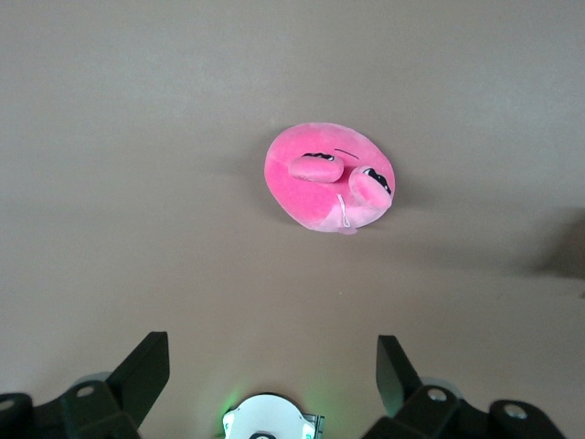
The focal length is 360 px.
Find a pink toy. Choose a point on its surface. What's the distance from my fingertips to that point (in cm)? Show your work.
Where the fingertips would meet: at (272, 357), depth ≈ 16.4 cm
Pink toy: at (329, 177), depth ≈ 39.2 cm
Forward = object depth - fingertip depth = 39.2 - 16.4 = 22.8 cm
Right of the fingertips ≈ 4.8 cm
Down from the fingertips ≈ -11.3 cm
Distance = √(forward² + right² + down²) = √(22.8² + 4.8² + (-11.3)²) = 25.9 cm
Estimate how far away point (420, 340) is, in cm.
62.8
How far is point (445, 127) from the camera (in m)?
0.53
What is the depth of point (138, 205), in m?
0.61
